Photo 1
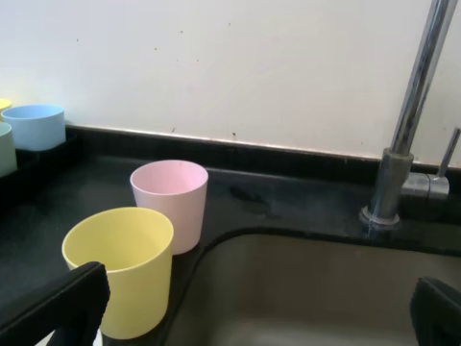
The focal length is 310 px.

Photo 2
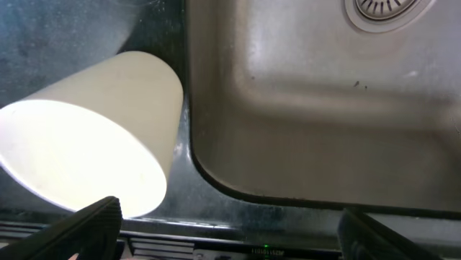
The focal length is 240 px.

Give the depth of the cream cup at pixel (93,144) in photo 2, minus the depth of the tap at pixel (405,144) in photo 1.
-28.1 cm
